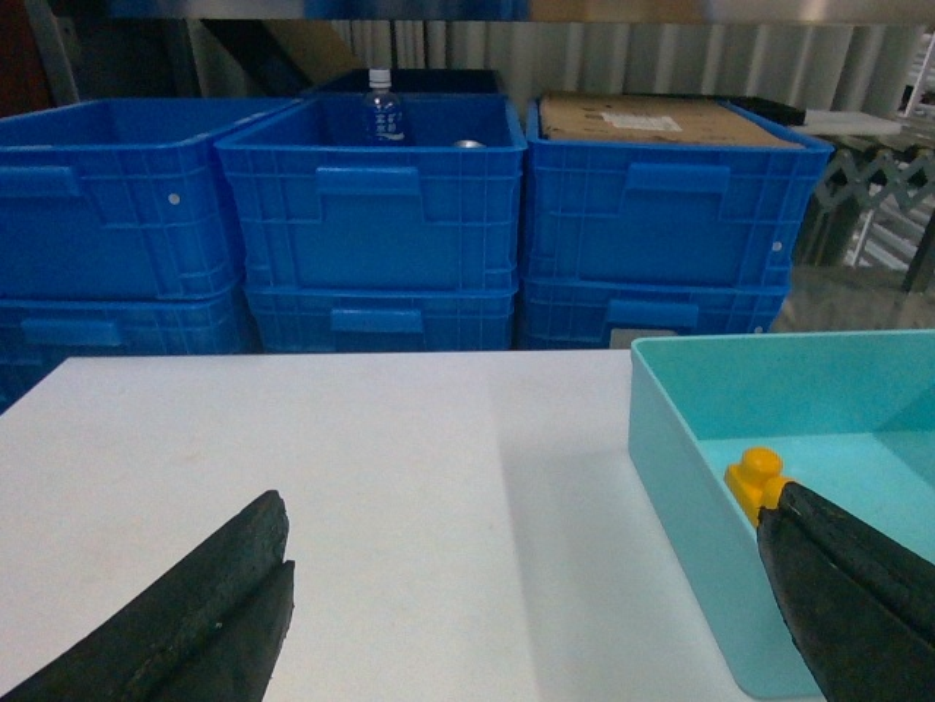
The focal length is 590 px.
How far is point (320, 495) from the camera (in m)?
0.459
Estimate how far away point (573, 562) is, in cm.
40.2
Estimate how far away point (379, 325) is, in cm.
66.8
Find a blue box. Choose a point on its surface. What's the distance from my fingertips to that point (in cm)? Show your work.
Where the fingertips would meet: at (537, 504), depth ≈ 10.0 cm
Blue box: at (342, 212), depth ≈ 61.3 cm
Ahead = object depth − fingertip depth = 61.3 − 10.0 = 51.3 cm
Right of the fingertips ≈ -15.8 cm
Down from the fingertips ≈ -18.7 cm
Distance = √(ahead² + right² + down²) = √(51.3² + (-15.8)² + (-18.7)²) = 56.8 cm
